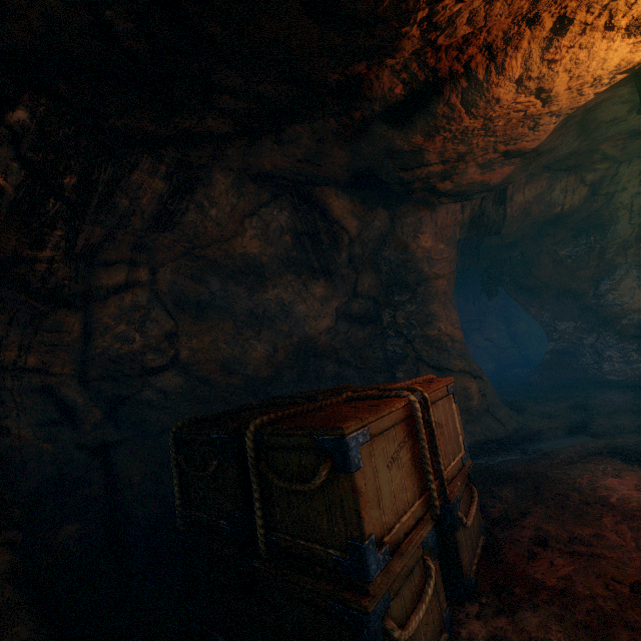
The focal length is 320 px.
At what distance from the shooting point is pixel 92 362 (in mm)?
4715

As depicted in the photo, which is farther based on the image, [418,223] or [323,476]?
[418,223]

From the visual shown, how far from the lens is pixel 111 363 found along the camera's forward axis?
16.0 ft

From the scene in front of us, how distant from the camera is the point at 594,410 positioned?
283 inches

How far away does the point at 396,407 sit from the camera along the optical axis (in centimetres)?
235

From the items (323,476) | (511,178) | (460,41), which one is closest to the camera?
(323,476)

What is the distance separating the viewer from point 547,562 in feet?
9.46

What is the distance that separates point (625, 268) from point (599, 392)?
3292 millimetres

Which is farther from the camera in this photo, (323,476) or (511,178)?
(511,178)

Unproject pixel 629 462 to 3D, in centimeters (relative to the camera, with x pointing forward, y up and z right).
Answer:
(447, -198, 431)

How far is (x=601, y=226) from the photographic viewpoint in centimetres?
819

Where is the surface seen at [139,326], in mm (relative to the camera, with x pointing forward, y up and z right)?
(4922, -85, -2776)

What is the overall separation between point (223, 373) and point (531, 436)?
601 cm

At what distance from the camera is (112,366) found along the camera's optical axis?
16.0 ft

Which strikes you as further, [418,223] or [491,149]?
[418,223]

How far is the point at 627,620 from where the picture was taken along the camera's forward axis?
222cm

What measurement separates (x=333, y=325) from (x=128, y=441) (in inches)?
166

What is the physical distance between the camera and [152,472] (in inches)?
175

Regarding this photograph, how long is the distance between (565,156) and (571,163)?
0.55 m

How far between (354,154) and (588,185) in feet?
20.0

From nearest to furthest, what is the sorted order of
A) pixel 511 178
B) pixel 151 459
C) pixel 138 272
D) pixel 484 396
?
pixel 151 459 → pixel 138 272 → pixel 511 178 → pixel 484 396

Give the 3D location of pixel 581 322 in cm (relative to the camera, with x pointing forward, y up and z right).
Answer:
(1002, -5, 815)

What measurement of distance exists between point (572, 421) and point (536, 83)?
6.46 m
